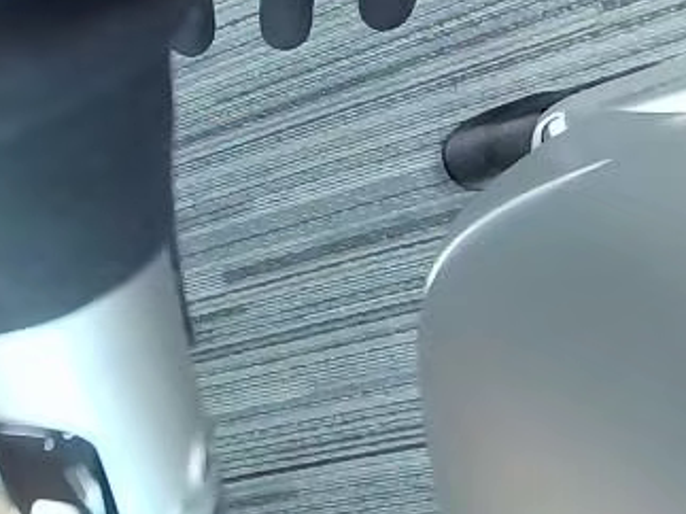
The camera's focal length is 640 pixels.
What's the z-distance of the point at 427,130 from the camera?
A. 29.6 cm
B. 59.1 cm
B. 59.1 cm
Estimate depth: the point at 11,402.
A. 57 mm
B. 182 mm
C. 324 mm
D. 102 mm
A. 57 mm
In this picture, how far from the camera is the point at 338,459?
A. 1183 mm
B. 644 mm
B. 644 mm
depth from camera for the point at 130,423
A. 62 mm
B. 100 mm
A. 62 mm
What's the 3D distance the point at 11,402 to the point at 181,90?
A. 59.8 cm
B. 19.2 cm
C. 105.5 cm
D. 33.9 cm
A. 59.8 cm
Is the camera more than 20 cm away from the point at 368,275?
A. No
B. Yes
B. Yes
